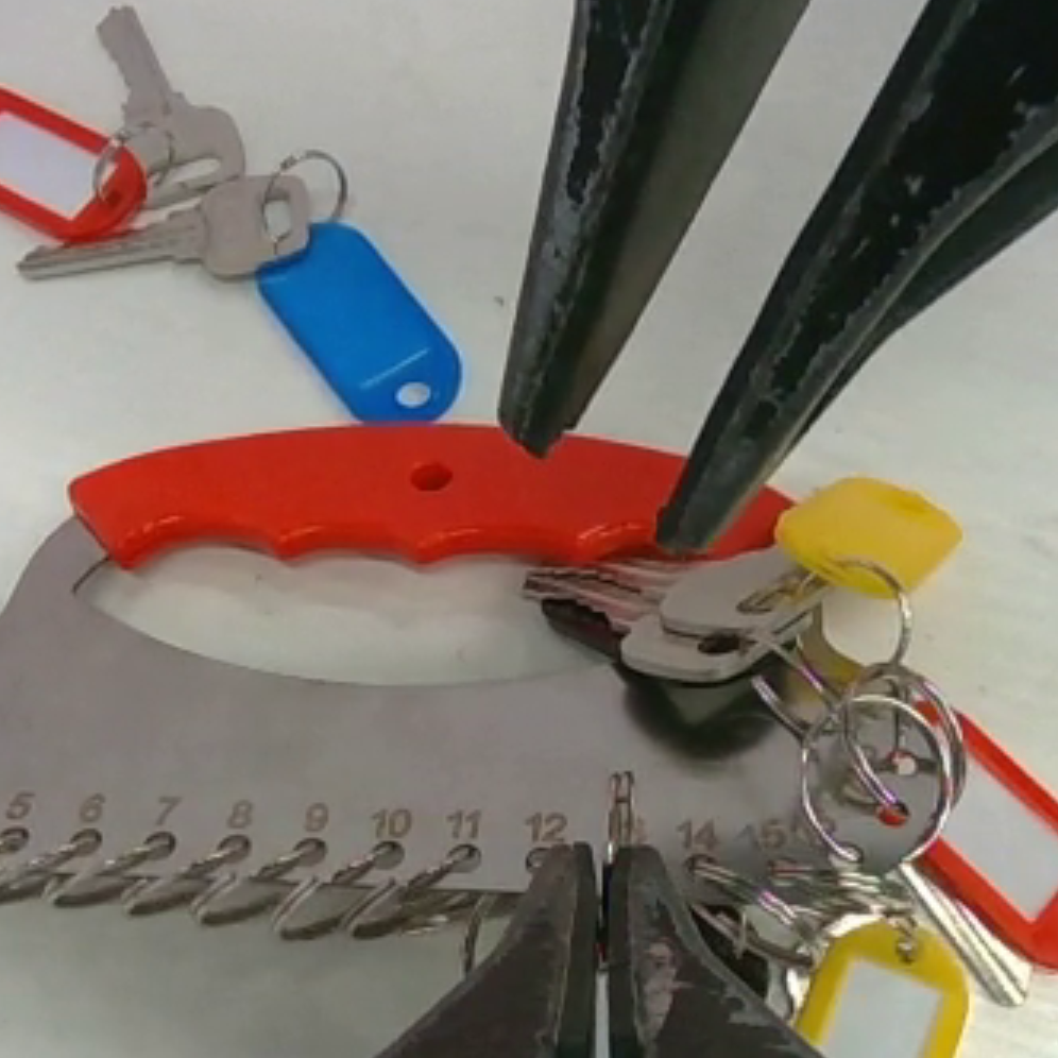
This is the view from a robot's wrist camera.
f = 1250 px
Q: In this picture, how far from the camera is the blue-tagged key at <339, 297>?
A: 22.1 cm
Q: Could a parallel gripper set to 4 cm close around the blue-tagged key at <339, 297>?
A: Yes
